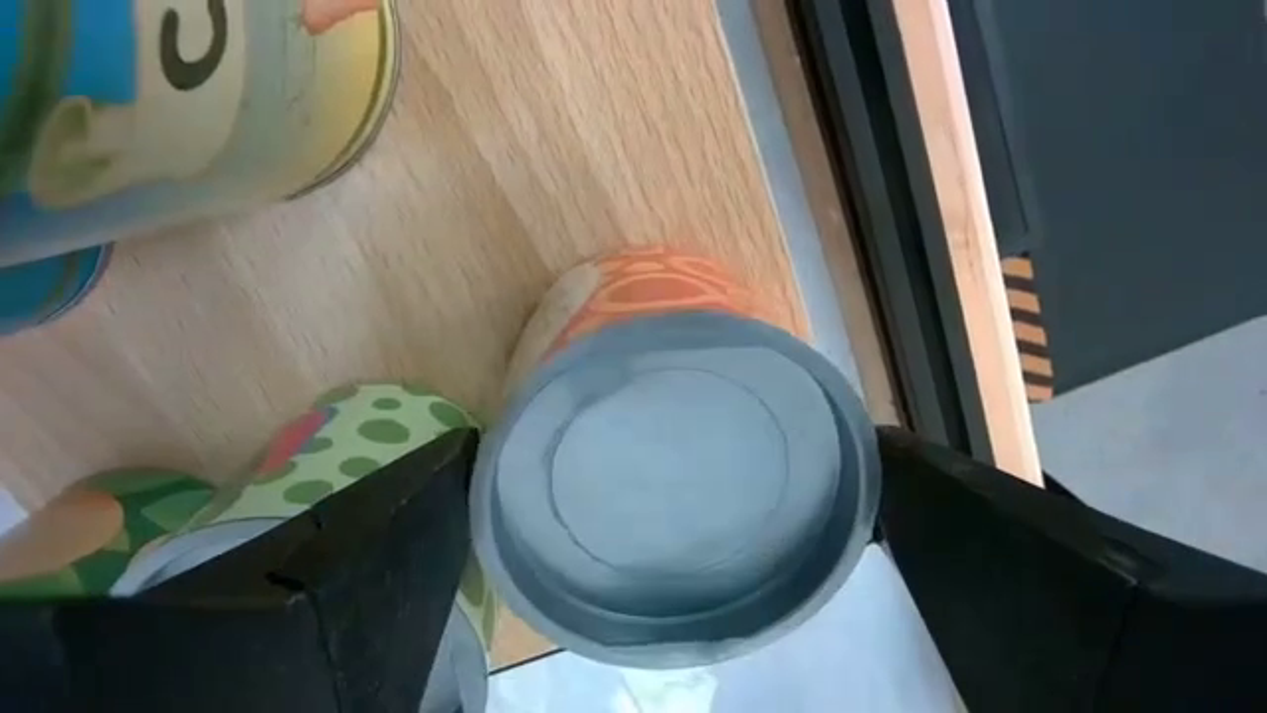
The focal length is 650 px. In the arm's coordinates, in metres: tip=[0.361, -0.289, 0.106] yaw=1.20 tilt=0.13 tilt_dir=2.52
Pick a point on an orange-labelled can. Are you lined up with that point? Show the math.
Orange-labelled can: pixel (678, 476)
Spot straight below the gripper: (690, 465)
Error right in the image ≈ -0.002 m
Error up in the image ≈ -0.002 m
Image right, in the arm's axes = (cos(yaw), sin(yaw)) = (cos(1.20), sin(1.20)) = (0.362, 0.932)
Image up, in the arm's axes = (-sin(yaw), cos(yaw)) = (-0.932, 0.362)
Move = error right * image right + error up * image up = -0.002 * (0.362, 0.932) + (-0.002) * (-0.932, 0.362) = (0.001, -0.003) m
New position = tip + move = (0.361, -0.289) + (0.001, -0.003) = (0.362, -0.292) m
Length of the move = sqrt(0.001^2 + (-0.003)^2) = 0.003 m
Lined up (within 0.02 m)? 0.003 < 0.02, so yes
